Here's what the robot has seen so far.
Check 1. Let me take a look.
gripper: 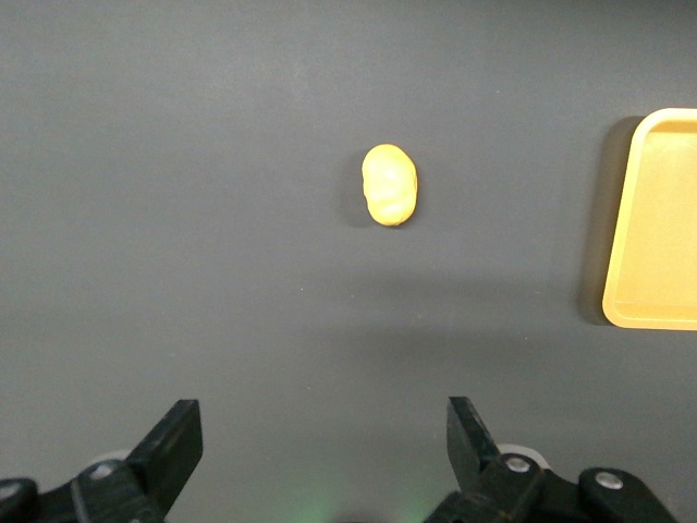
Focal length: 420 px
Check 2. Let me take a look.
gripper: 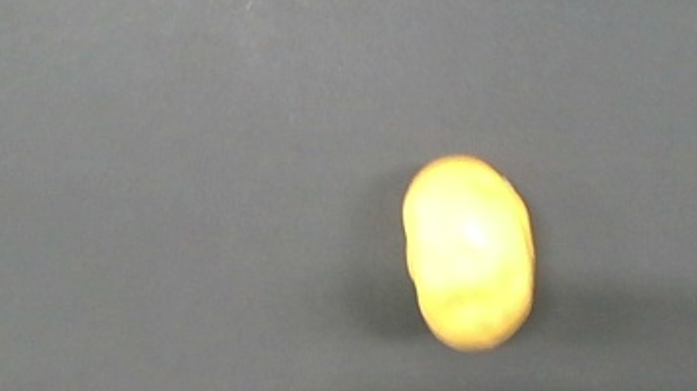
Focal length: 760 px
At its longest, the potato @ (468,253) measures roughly 0.096 m.
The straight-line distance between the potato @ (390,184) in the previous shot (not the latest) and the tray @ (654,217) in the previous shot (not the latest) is 0.337 m.
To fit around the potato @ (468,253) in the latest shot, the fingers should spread 0.063 m.
